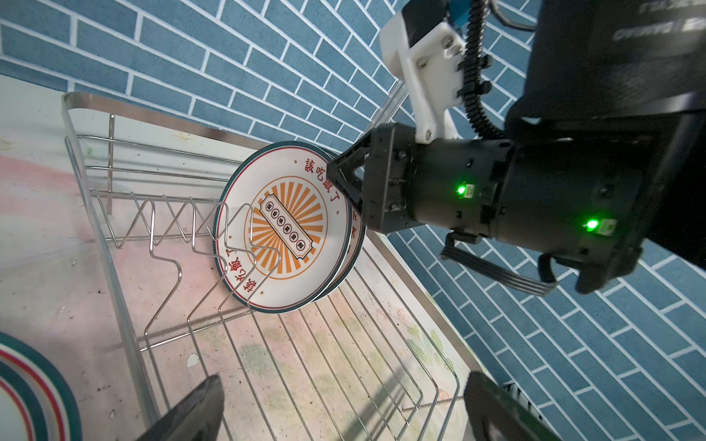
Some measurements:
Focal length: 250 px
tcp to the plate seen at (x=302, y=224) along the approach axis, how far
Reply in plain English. About 196 millimetres, forward only.
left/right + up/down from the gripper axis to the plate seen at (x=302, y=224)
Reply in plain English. Aligning the claw with the plate seen at (x=302, y=224) in the gripper's own frame takes 43 millimetres to the left and 22 millimetres down.
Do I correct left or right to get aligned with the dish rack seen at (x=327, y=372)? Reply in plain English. I'd say left.
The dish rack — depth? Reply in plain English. Around 308 millimetres.
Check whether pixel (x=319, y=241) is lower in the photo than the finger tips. No.
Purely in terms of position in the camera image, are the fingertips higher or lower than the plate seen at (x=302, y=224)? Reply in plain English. The fingertips are lower in the camera image.
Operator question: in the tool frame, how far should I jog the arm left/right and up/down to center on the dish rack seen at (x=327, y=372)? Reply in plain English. Move the gripper 17 millimetres to the left and 187 millimetres down.
